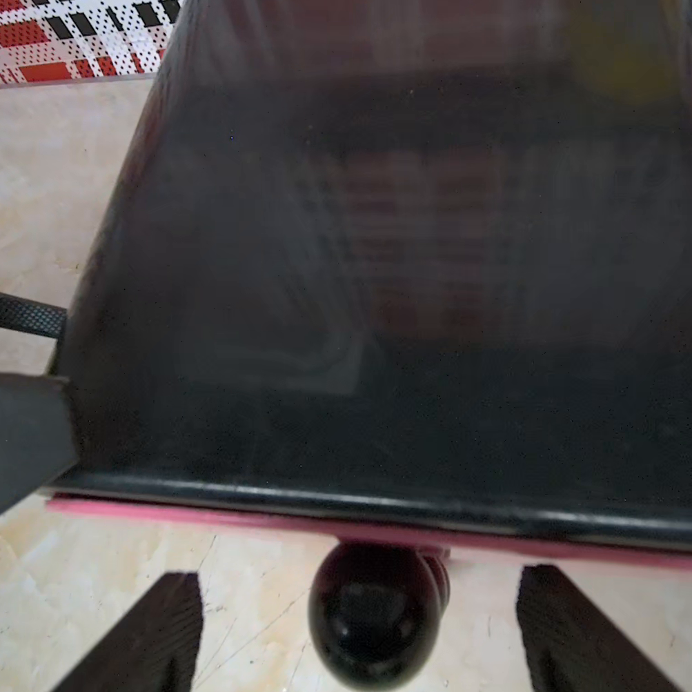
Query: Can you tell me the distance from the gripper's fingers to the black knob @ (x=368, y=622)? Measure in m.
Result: Distance is 0.012 meters.
